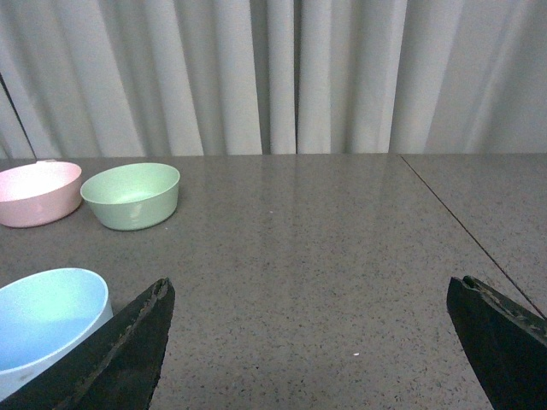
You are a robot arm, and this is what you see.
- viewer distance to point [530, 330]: 7.2 centimeters
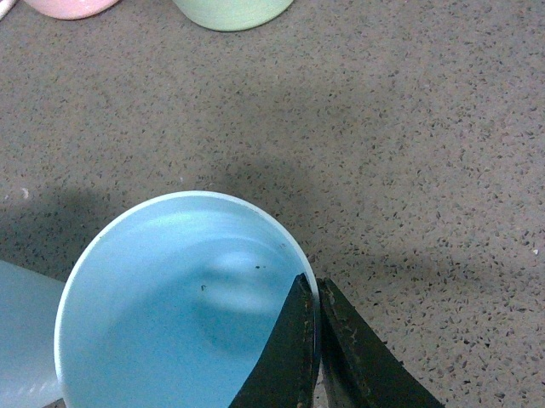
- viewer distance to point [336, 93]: 21.1 centimeters
